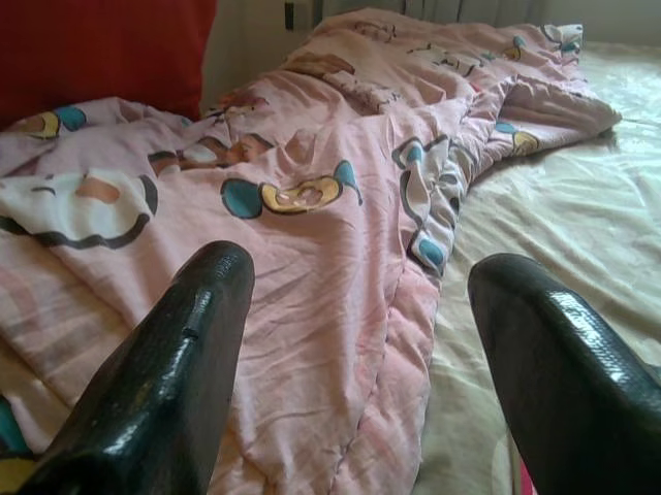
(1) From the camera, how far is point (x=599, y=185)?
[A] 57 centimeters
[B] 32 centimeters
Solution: A
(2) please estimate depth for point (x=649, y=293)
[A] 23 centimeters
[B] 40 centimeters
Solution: B
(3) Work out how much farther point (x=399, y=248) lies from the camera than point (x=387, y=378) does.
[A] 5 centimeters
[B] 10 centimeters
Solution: B
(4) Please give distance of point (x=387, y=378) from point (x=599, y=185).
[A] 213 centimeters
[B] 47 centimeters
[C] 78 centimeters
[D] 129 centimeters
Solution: B
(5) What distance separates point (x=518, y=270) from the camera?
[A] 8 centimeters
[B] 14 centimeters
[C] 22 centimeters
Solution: A
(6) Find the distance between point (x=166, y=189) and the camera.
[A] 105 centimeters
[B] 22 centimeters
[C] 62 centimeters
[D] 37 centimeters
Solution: D
